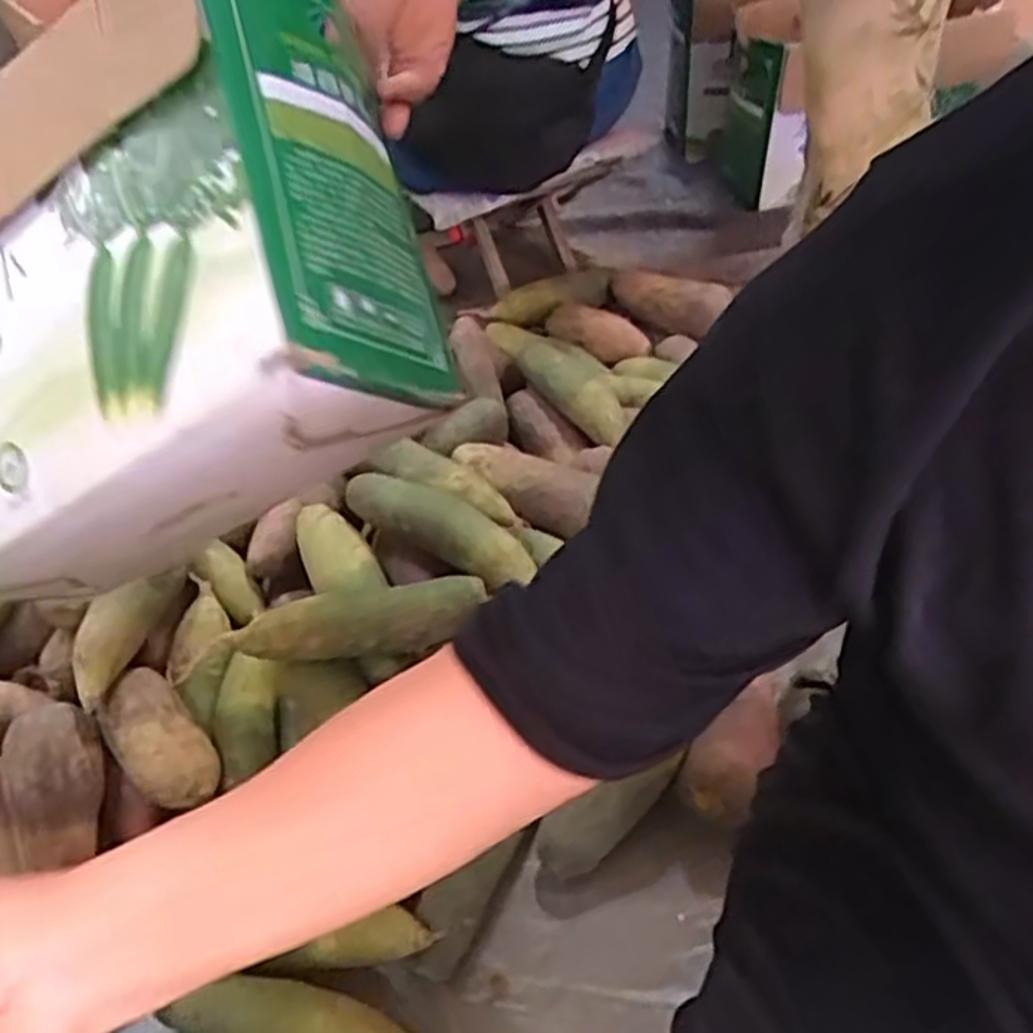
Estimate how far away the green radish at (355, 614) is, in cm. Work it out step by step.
Opposite edges: (224, 640), (478, 606)
True span ~ 20.9 cm
Span in pixels = sqrt((478 - 224)**2 + (640 - 606)**2) = 256 px
Focal length ~ 920 px
Depth = focal length * true span / span in pixels = 920 * 20.9 / 256 = 75.1 cm
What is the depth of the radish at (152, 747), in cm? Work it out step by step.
Opposite edges: (118, 681), (207, 801)
True span ~ 12.5 cm
Span in pixels = sqrt((207 - 118)**2 + (801 - 681)**2) = 149 px
Depth = focal length * true span / span in pixels = 920 * 12.5 / 149 = 77.2 cm
